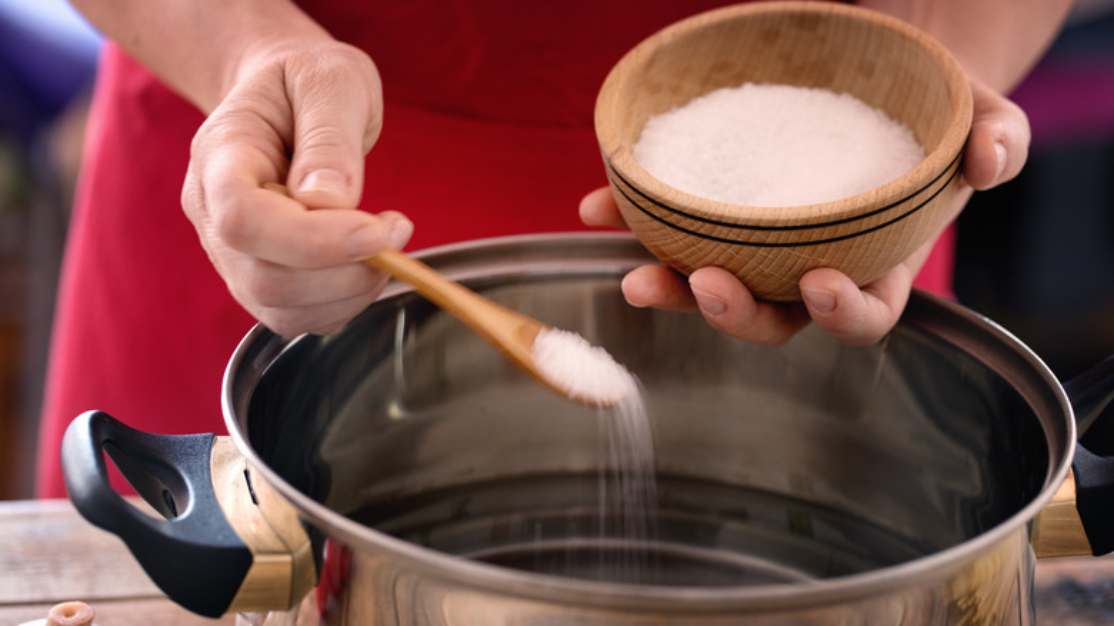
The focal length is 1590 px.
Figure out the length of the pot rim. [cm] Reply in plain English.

Maybe 20.4 cm.

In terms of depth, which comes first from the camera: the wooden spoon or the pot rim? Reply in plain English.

The pot rim, it seems.

